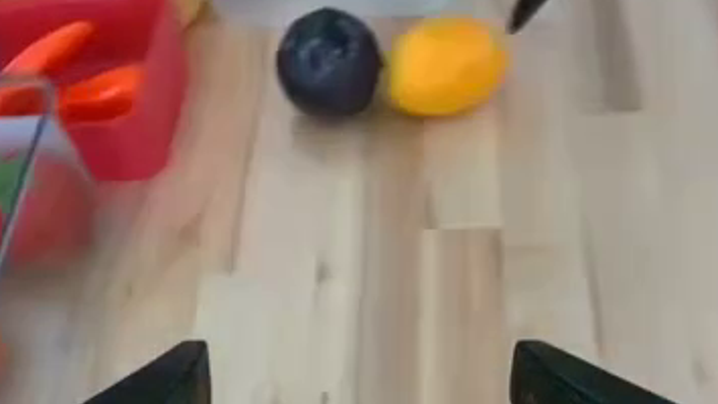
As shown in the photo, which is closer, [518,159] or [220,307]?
[220,307]

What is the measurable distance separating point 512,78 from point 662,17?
10.6 centimetres

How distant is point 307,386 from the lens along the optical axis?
343mm

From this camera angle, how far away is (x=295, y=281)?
37.9 cm

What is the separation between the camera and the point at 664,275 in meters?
0.356

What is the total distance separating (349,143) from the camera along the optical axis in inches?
16.92

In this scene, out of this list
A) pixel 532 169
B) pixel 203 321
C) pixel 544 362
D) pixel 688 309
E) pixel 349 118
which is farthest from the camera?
pixel 349 118

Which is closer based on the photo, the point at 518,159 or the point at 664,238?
the point at 664,238

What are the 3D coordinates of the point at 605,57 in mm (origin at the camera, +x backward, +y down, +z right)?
(-443, -91, 156)

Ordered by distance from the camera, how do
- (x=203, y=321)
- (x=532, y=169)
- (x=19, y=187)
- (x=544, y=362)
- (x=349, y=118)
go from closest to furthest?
(x=544, y=362) → (x=19, y=187) → (x=203, y=321) → (x=532, y=169) → (x=349, y=118)

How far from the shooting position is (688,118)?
409mm

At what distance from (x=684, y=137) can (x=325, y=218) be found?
214 mm

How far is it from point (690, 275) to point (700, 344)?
38 millimetres

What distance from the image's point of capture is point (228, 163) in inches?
17.06

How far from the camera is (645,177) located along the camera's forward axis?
0.390 m

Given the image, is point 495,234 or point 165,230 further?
point 165,230

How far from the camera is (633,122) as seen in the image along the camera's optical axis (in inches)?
16.22

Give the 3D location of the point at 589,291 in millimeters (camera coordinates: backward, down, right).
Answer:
(-356, 48, 121)

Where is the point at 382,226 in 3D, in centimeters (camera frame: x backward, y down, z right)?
(-39.3, 1.5, 1.3)

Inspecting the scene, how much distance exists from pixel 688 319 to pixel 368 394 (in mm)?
166

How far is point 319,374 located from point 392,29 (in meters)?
0.258

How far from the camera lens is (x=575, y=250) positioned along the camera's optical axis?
37.0 centimetres

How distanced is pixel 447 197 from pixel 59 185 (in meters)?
0.230
